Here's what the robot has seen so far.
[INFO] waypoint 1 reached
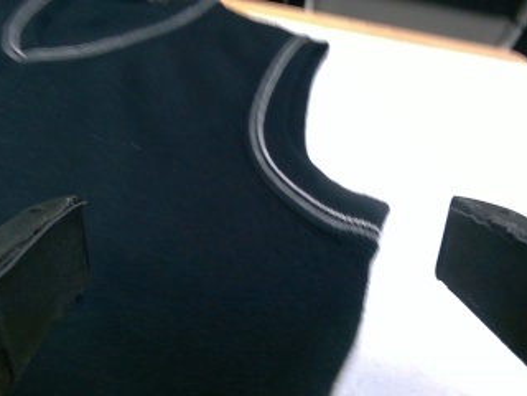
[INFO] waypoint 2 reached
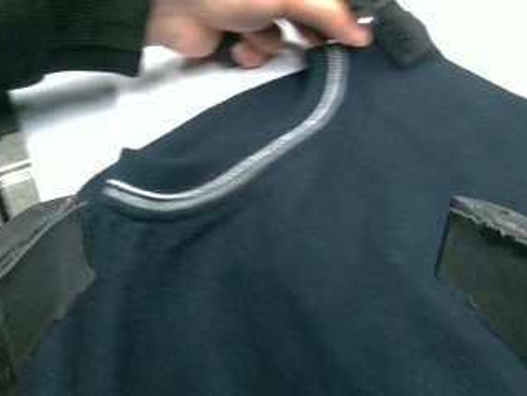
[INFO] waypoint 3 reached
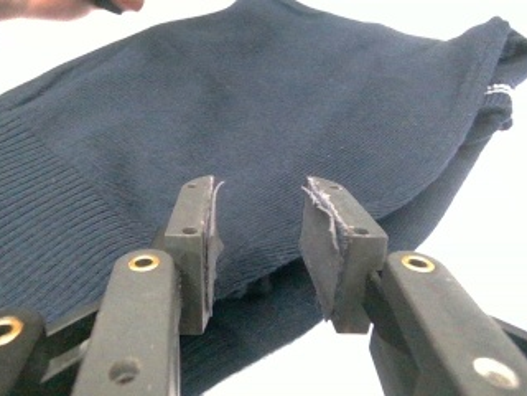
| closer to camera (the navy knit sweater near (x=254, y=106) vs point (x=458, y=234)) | point (x=458, y=234) |
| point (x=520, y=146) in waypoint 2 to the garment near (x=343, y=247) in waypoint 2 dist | 13.8 centimetres |
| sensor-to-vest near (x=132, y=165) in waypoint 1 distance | 17.6 centimetres |
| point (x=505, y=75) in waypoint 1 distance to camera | 30.7 centimetres |
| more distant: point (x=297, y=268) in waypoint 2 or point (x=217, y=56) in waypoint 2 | point (x=217, y=56) in waypoint 2 |
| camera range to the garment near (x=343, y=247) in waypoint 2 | 16.4 centimetres |
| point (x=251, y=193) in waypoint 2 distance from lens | 17.5 centimetres |
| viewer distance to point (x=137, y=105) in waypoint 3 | 21.5 centimetres |
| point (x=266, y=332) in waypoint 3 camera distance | 12.8 centimetres |
